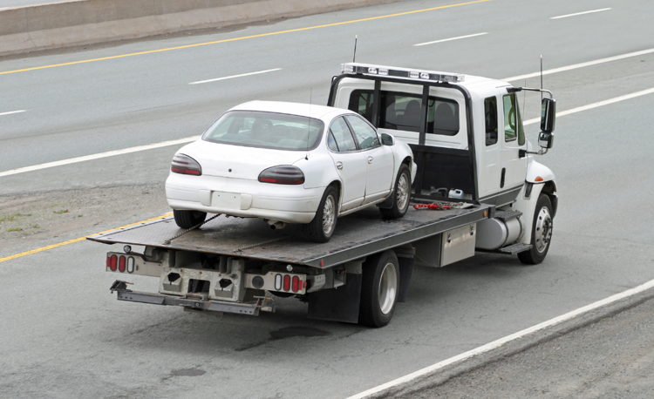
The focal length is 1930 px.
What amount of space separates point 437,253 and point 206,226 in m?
3.42

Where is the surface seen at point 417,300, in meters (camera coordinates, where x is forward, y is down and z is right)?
(23.03, 1.21, 1.08)

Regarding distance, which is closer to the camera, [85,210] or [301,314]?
[301,314]

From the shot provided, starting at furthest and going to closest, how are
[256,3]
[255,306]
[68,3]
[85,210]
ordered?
[256,3]
[68,3]
[85,210]
[255,306]

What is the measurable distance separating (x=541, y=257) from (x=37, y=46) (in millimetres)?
25398

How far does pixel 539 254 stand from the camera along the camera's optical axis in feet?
88.9

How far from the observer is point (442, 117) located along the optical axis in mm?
24312

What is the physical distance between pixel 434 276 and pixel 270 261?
754cm

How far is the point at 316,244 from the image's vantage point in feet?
62.8

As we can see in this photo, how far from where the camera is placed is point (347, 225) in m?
21.2

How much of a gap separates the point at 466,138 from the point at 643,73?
96.6 feet

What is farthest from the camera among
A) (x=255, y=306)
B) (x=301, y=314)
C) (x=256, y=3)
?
(x=256, y=3)

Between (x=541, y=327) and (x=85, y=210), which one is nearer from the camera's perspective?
(x=541, y=327)

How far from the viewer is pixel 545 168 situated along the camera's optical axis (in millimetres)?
27937

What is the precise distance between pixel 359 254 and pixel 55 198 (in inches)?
497

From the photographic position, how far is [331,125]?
20.3 metres

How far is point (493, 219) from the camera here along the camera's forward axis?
82.8ft

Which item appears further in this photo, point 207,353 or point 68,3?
point 68,3

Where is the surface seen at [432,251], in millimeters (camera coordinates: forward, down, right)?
(22531, 606, 1238)

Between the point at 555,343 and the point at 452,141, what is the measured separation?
210 inches

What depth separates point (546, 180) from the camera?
27375 mm

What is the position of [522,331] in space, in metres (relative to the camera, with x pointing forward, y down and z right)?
(20.48, 1.40, 2.08)

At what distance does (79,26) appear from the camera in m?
51.0
